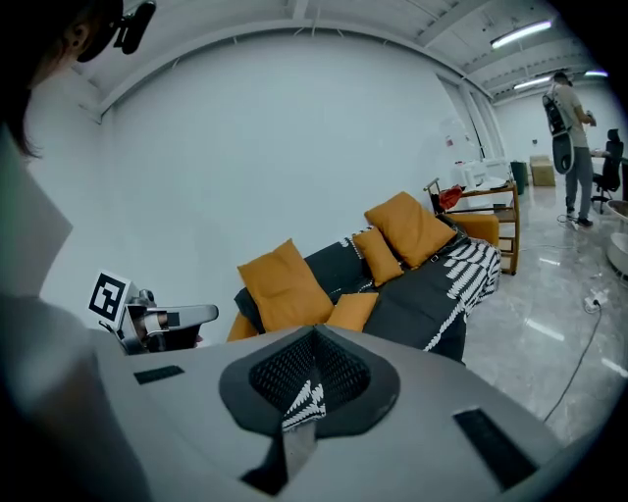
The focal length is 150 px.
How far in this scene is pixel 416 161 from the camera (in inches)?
40.18

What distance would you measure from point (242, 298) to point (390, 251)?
3.046 ft

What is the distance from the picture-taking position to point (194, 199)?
741mm

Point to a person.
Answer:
[580,169]

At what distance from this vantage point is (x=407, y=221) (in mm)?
836

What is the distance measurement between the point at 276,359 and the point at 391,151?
1.38m

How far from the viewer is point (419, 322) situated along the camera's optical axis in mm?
480

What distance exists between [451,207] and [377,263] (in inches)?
29.63

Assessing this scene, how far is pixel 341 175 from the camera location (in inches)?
36.21

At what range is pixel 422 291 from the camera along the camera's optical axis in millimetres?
596

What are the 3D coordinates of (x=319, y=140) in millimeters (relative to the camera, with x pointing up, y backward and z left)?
(744, -848, -24)

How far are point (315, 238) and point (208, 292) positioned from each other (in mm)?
803

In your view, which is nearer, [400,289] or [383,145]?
[400,289]

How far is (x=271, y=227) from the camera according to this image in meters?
0.88

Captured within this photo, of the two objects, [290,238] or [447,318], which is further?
[290,238]

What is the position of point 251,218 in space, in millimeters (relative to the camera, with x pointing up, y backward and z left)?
(210, -845, 388)

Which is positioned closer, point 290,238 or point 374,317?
point 374,317

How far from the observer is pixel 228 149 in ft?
2.41
